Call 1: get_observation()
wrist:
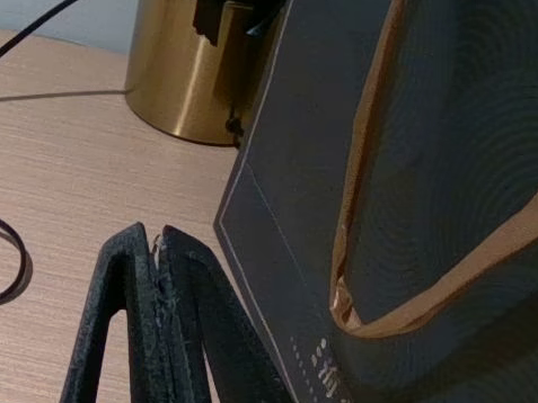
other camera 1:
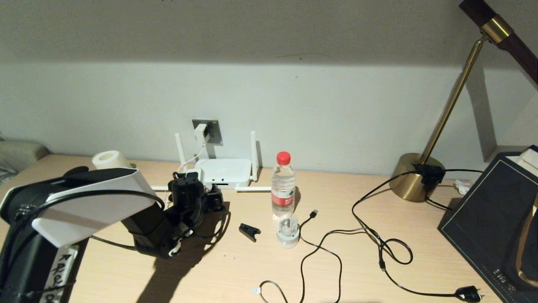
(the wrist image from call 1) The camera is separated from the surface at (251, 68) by 49.4 centimetres.
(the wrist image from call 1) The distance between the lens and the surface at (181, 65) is 49.3 centimetres.
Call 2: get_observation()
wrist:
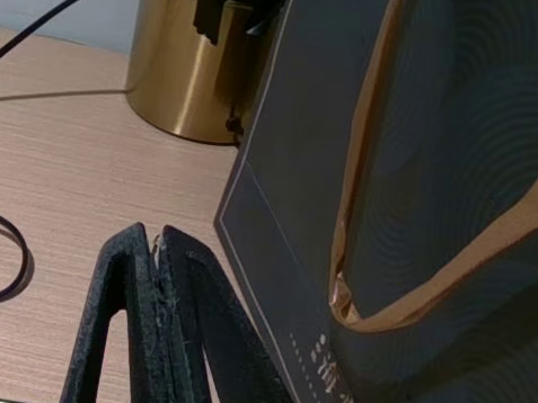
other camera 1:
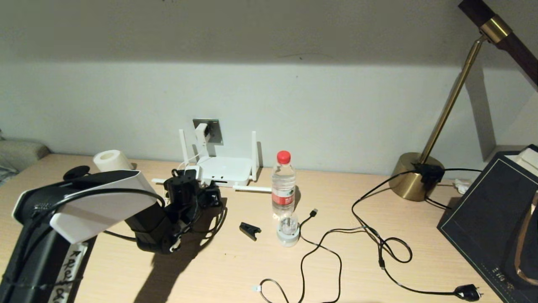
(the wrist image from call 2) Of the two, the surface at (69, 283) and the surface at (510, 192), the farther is the surface at (69, 283).
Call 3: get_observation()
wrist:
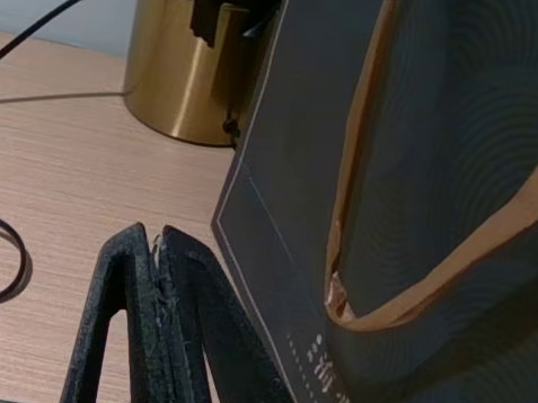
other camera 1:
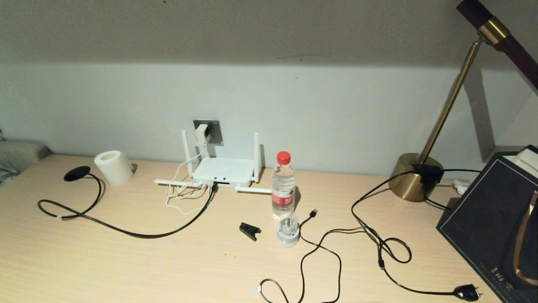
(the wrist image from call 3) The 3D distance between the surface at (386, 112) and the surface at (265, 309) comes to 13.2 centimetres.
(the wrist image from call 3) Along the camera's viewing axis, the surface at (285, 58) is 37.0 centimetres out.
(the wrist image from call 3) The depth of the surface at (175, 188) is 47.7 centimetres.
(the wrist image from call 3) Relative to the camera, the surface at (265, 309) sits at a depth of 38.4 centimetres.
